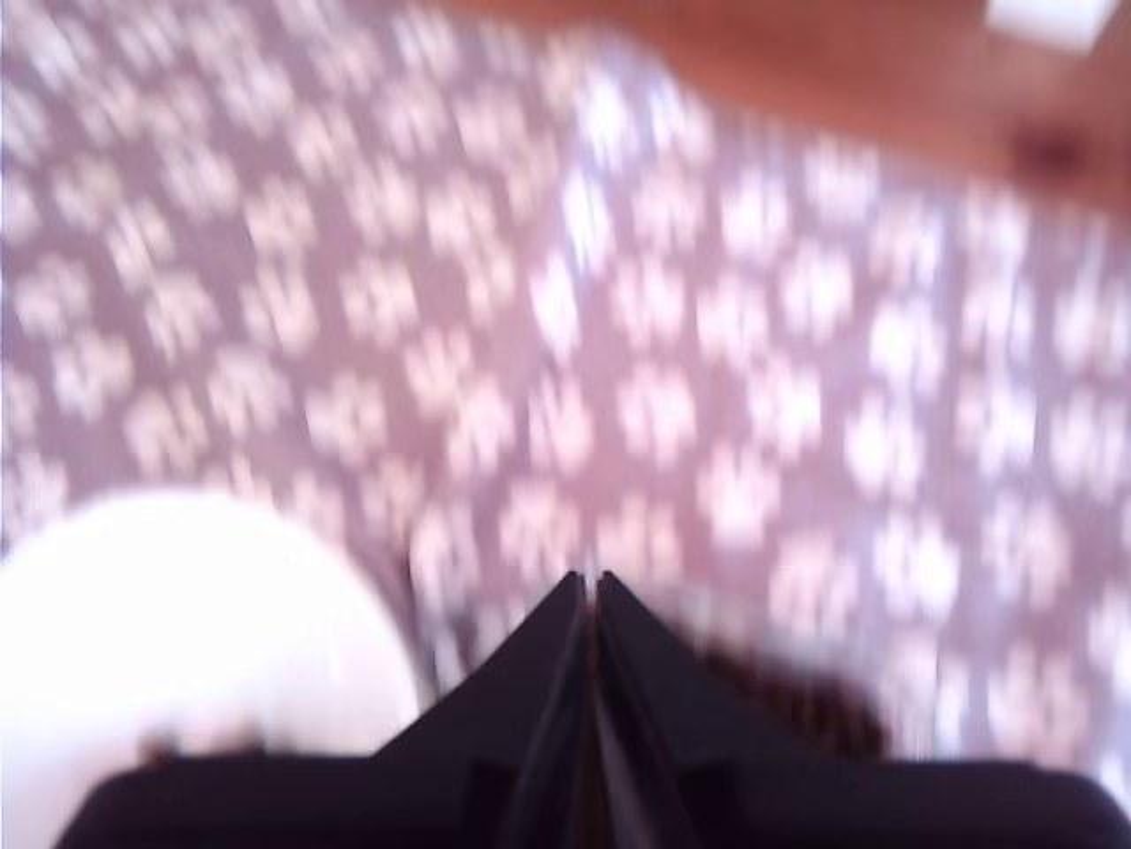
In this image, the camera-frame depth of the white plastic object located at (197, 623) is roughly 22 cm.
